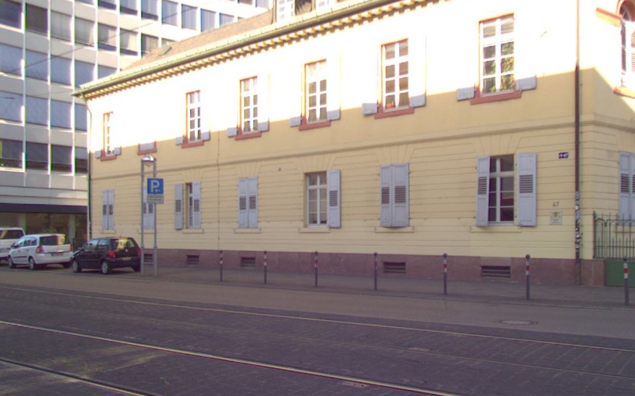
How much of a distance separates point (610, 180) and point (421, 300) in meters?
6.63

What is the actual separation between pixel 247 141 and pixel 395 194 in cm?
753

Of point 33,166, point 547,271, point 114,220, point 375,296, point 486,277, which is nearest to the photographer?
point 375,296

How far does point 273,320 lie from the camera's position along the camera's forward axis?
365 inches

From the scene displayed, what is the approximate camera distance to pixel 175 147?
87.1 ft

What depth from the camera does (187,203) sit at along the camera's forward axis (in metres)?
26.1

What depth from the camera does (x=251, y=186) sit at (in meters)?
23.3

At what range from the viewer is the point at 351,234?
20.0m

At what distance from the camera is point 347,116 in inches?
800

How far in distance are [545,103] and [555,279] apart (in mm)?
4767

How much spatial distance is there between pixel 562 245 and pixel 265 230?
11.3 meters

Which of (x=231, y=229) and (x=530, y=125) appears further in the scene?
(x=231, y=229)

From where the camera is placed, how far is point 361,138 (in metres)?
19.9

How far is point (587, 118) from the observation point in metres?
15.2

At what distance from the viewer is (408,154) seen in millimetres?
18674

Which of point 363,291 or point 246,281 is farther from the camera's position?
point 246,281

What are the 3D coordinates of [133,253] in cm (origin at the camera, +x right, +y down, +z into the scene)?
(-736, 218, 2299)

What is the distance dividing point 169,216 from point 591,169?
18317mm

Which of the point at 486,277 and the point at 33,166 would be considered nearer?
the point at 486,277

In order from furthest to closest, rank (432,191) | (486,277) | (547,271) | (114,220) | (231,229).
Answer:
(114,220) > (231,229) > (432,191) > (486,277) > (547,271)

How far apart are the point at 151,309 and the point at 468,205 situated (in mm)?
10237

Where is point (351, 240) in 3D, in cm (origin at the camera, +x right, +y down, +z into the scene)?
(120, 145, 1998)

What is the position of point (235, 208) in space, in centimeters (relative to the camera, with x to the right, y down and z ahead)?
(-342, 44, 2389)
